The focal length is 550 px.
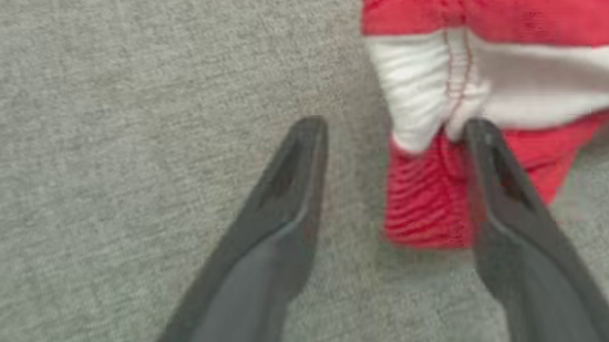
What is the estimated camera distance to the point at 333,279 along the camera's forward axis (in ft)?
0.39

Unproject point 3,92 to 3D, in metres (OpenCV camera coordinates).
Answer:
(-0.065, -0.017, 0.124)

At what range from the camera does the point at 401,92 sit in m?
0.10

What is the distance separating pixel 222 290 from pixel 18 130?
72mm

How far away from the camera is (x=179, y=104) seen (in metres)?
0.13

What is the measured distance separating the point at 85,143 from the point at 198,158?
0.078 feet

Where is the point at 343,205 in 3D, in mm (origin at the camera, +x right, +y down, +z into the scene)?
(9, 8, 124)

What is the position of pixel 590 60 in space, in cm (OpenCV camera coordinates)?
(5.9, -2.2, 10.2)

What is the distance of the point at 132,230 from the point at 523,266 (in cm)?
7.8

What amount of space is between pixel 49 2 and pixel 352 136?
7.9 cm

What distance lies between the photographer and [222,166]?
12.4 centimetres

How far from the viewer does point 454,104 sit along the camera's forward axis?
99 millimetres

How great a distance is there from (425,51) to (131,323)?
0.08 m

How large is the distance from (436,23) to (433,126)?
2.0 cm

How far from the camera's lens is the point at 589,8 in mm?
99

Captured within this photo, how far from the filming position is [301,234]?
0.08m

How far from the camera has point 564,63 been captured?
101 millimetres

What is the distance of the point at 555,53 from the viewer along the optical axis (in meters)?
0.10
